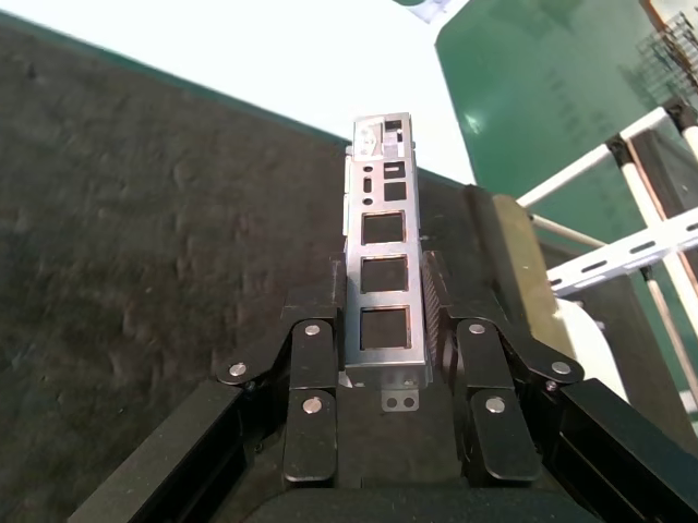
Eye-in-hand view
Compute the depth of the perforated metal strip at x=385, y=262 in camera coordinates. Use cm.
16.5 cm

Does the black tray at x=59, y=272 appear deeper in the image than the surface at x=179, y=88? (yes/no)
no

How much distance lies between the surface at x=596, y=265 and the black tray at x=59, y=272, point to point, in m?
0.433 m

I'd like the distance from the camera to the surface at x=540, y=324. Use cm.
34.7 cm

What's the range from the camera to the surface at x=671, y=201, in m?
1.220 m

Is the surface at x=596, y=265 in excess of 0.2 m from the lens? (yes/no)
yes

